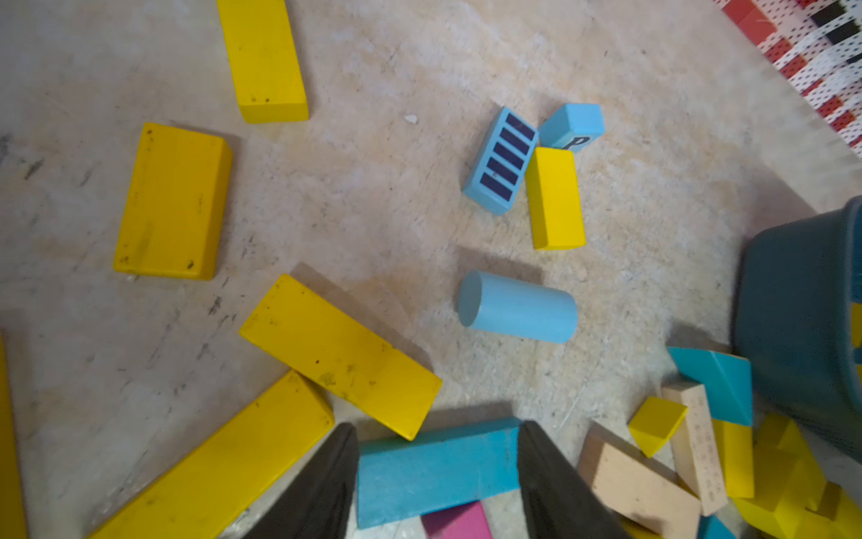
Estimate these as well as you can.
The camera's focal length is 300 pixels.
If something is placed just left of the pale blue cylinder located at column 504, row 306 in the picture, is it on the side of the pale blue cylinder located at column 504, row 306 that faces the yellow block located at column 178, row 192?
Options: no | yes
yes
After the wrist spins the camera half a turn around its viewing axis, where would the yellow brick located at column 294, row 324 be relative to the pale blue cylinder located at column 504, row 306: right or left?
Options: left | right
right
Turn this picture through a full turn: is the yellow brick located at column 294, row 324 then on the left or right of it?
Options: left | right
left
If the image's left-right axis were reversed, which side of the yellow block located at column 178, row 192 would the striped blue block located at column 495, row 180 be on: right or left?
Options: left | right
left
